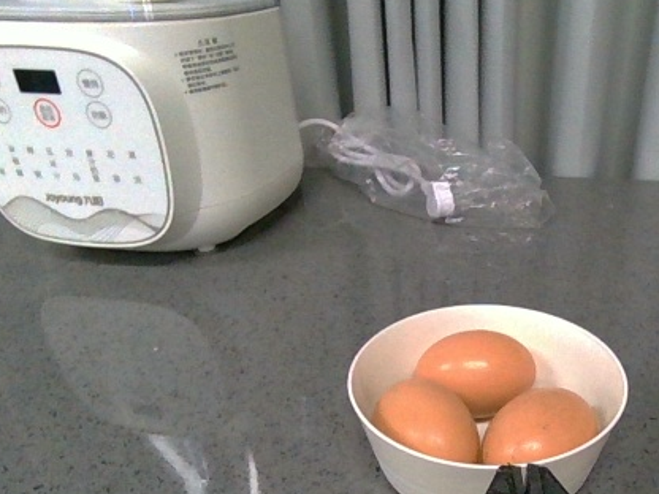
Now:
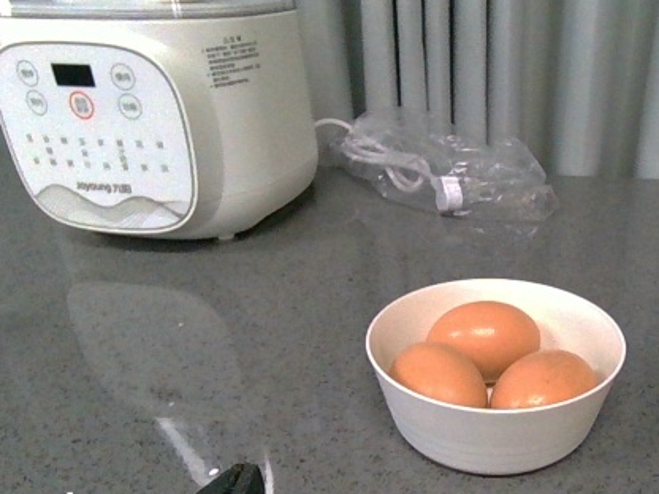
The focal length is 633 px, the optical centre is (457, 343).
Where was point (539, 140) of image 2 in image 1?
[534, 139]
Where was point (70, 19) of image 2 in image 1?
[32, 22]
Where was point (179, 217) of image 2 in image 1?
[155, 230]
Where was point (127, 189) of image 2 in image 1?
[99, 201]
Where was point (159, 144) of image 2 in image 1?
[131, 154]
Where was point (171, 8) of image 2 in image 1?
[142, 9]
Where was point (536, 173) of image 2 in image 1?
[530, 177]
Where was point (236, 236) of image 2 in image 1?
[217, 247]
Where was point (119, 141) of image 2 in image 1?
[89, 151]
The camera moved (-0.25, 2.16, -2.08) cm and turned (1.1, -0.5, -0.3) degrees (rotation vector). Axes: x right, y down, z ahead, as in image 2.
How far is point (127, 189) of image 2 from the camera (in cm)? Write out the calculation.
Same point in image 1: (99, 201)
Lens distortion: small
Without the rotation = (99, 201) rotated by (-1.1, 0.5, 0.3) degrees = (108, 213)
Shift in y = 213 − 189 = 24 px
Pixels from centre = 213 − 343 = -130 px
Depth = (focal length × move down − pixels from centre × move ahead) ÷ shift = (633 × 2.16 − (-130) × (-2.08)) ÷ 24 = (1367.28 − 270.4) ÷ 24 = 1096.88 ÷ 24 = 45.7 cm
